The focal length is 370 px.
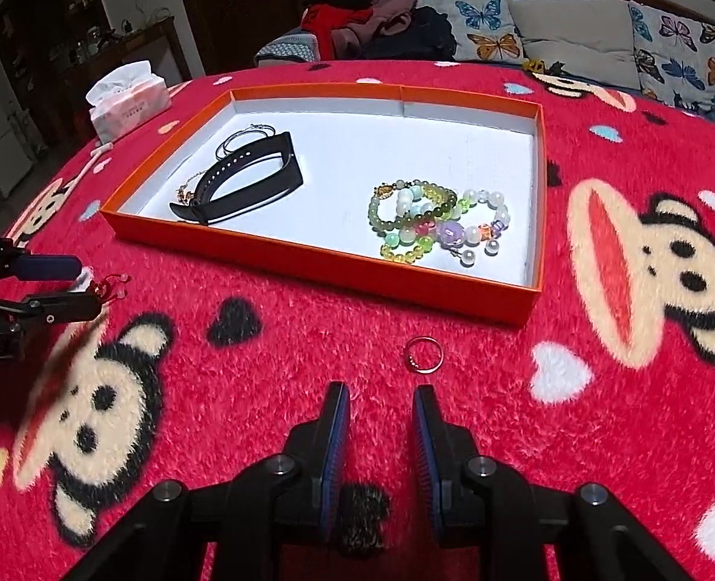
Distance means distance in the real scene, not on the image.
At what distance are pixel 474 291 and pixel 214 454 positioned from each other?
0.443 ft

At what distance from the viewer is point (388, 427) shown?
147mm

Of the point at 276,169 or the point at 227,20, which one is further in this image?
the point at 227,20

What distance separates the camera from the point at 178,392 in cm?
16.6

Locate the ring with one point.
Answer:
[424, 354]

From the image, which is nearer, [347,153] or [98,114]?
[347,153]

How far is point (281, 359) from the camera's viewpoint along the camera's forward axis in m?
0.175

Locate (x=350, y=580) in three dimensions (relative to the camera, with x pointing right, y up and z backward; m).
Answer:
(-0.004, -0.106, -0.106)

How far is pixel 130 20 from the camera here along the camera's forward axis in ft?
5.613

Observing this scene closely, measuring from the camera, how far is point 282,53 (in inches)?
44.16

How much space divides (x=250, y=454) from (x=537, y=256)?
0.157 m

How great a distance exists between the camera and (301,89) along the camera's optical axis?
1.017 feet

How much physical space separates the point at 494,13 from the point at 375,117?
1.501 meters

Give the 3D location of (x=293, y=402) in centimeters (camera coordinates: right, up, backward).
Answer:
(-2.9, -5.0, -16.0)

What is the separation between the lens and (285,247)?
0.587 feet

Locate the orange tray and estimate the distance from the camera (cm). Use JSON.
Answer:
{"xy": [316, 254], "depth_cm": 17.4}

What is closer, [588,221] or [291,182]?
[588,221]

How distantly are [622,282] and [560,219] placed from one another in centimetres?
5.8

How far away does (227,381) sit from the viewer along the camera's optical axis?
0.553 ft
